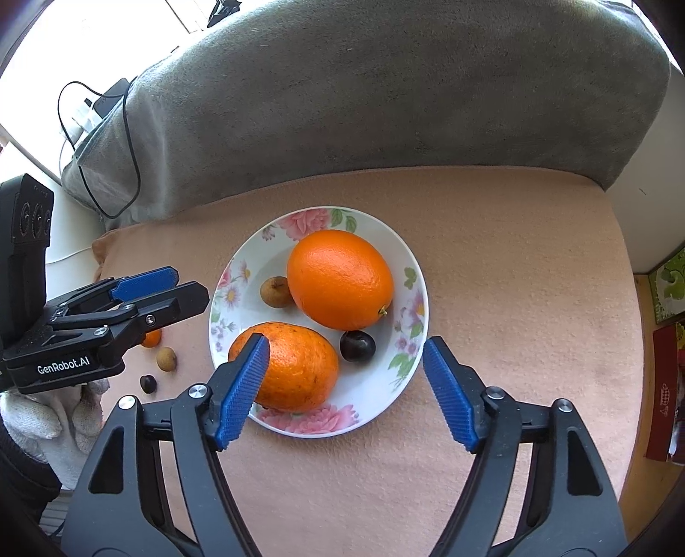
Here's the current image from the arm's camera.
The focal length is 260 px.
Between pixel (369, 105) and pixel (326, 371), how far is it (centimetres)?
17.7 cm.
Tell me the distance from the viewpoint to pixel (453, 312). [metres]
0.177 m.
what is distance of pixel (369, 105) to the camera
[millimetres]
158 mm.
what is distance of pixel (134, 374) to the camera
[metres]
0.245 m.
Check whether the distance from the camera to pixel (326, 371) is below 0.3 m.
Yes.
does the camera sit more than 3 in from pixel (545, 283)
Yes.
